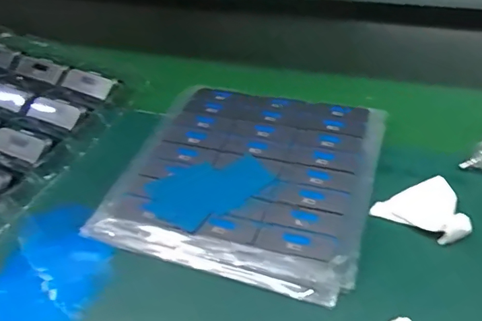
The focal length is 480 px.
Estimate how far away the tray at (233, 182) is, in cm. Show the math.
Opposite edges: (80, 229), (355, 282)
Actual size ≈ 30.2 cm
Size in the image = √((355 − 80)² + (282 − 229)²) = 280 px
Distance from the camera = focal length × actual size / size in the image = 480 × 30.2 / 280 = 51.8 cm
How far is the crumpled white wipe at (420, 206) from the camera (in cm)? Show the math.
Opposite edges: (370, 215), (446, 180)
Actual size ≈ 8.0 cm
Size in the image = √((446 − 370)² + (215 − 180)²) = 84 px
Distance from the camera = focal length × actual size / size in the image = 480 × 8.0 / 84 = 45.7 cm
